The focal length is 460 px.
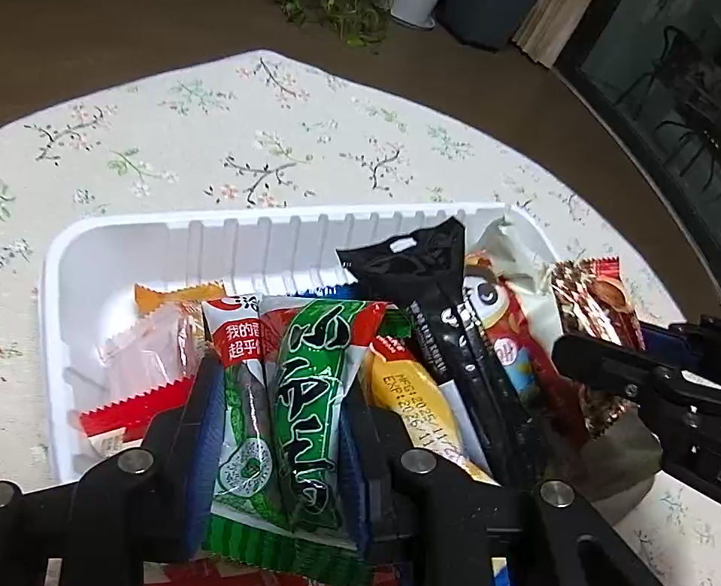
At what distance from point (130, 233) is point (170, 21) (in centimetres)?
140.0

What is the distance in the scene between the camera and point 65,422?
12.4 cm

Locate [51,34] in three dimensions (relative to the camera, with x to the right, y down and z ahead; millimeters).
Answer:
(-873, -759, 984)

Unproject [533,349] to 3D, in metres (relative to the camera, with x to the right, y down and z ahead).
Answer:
(0.086, 0.028, 0.218)

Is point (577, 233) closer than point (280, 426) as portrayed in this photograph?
No

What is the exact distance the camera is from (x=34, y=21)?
993 mm

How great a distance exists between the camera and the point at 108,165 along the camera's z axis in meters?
0.22

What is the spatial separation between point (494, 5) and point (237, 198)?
2047 mm

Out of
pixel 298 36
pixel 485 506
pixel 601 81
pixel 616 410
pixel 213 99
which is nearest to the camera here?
pixel 485 506

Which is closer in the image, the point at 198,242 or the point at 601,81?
the point at 198,242

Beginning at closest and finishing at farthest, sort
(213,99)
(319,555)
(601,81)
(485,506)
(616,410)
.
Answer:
(485,506) → (319,555) → (616,410) → (213,99) → (601,81)

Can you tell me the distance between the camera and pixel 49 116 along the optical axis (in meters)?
0.22

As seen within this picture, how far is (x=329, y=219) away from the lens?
0.22m

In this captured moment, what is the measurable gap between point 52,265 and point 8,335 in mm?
42

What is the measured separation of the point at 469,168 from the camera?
1.126 feet

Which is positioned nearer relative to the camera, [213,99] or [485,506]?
[485,506]

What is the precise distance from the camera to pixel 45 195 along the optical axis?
19.6 cm

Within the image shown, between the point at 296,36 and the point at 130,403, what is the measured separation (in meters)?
1.53

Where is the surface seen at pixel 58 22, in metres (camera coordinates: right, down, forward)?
(-0.893, -0.833, 1.027)

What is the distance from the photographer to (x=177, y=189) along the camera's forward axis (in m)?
0.23

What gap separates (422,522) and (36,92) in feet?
3.98

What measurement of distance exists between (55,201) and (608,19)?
2.89 meters

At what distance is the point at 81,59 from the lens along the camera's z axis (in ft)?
3.17
